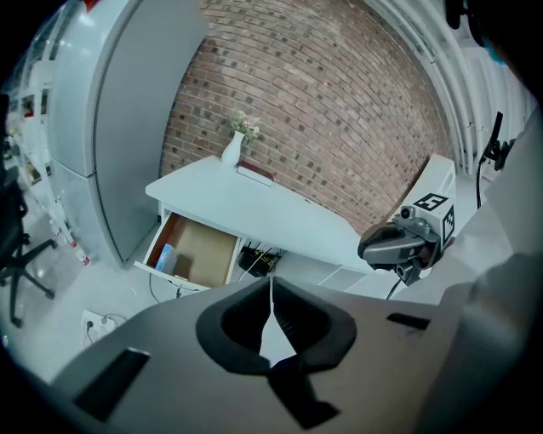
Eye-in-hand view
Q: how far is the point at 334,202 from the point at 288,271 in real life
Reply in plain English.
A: roughly 77.0 cm
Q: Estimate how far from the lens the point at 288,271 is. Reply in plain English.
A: The camera is 111.4 cm from the point at 288,271.
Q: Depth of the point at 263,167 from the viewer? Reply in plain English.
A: Maybe 92.4 cm.
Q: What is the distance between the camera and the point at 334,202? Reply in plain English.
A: It's about 115.5 cm away.
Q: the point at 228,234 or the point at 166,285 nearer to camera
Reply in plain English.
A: The point at 228,234 is in front.
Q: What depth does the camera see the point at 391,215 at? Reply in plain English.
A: The depth is 129.0 cm.
